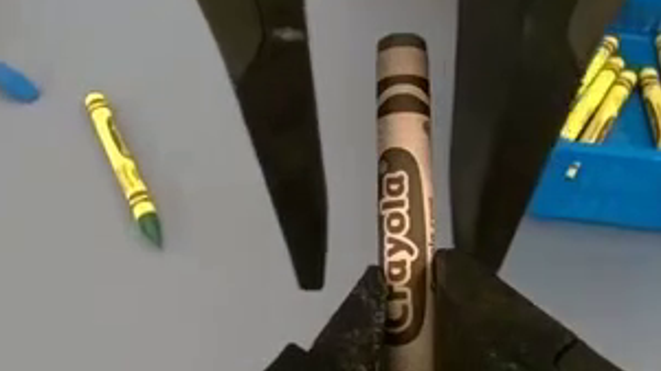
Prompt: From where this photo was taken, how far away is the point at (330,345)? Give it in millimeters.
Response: Around 74 millimeters

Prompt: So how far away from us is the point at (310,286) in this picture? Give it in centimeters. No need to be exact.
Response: Around 11 centimeters

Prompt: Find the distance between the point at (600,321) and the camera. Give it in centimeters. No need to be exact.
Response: Around 26 centimeters

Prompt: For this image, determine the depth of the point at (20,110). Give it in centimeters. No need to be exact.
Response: Around 32 centimeters

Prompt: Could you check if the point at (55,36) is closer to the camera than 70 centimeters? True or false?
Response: True

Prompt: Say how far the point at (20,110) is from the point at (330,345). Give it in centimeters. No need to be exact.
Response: Around 29 centimeters

